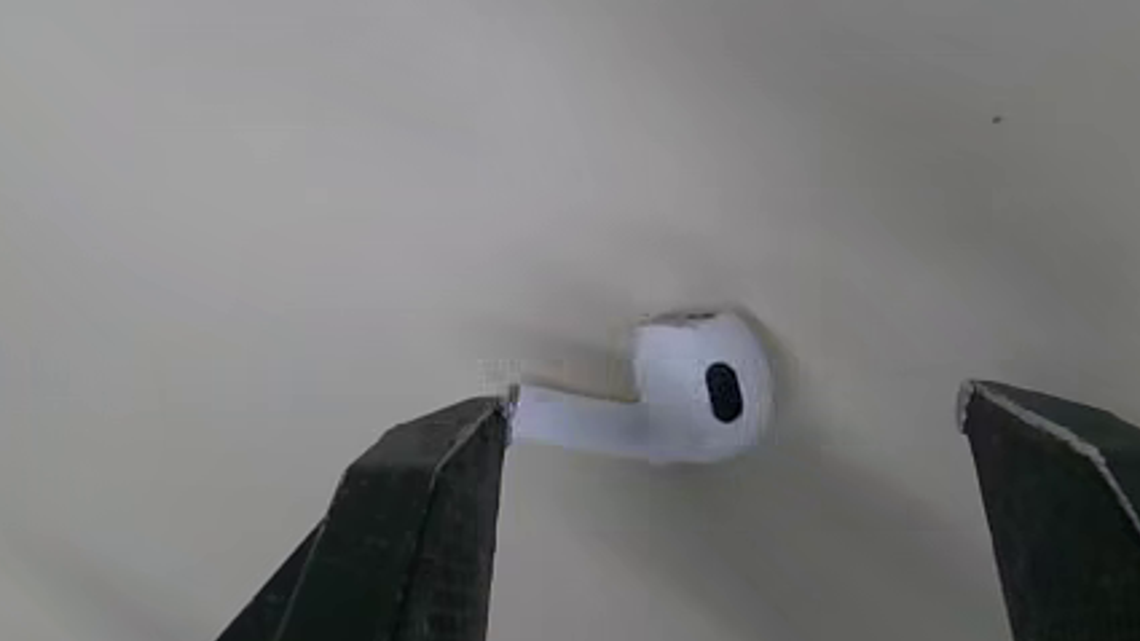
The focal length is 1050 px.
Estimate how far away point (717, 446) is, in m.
0.119
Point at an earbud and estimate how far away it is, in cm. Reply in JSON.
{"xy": [698, 363], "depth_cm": 11.8}
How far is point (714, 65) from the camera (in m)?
0.115
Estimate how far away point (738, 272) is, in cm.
11.9
